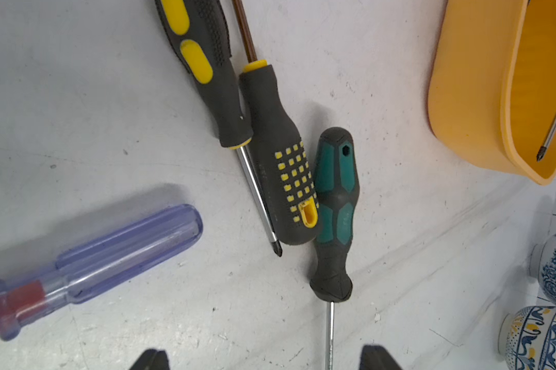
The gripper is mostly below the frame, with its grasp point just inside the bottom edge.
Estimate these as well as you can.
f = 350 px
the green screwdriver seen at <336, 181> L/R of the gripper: Right
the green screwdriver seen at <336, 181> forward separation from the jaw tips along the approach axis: 11 cm
